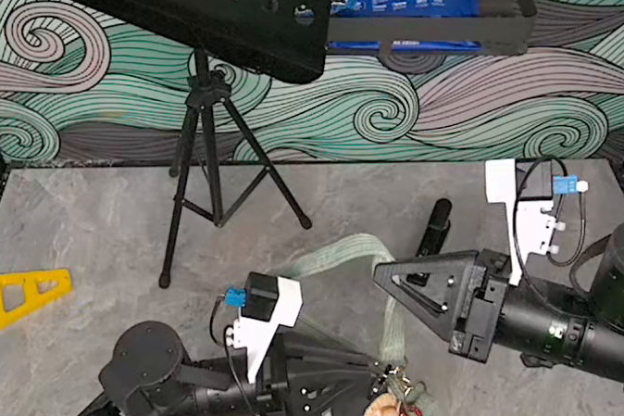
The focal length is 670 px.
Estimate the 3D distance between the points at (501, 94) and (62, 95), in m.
0.756
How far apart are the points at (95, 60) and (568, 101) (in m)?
0.814
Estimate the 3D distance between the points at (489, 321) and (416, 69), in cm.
73.6
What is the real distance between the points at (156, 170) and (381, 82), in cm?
43.8
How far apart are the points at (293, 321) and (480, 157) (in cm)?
80.4
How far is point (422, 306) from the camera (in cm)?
51.8
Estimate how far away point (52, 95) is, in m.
1.160
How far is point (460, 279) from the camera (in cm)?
50.0
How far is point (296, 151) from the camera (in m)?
1.274
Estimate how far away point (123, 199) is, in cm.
119.2
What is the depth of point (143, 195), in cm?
120.2
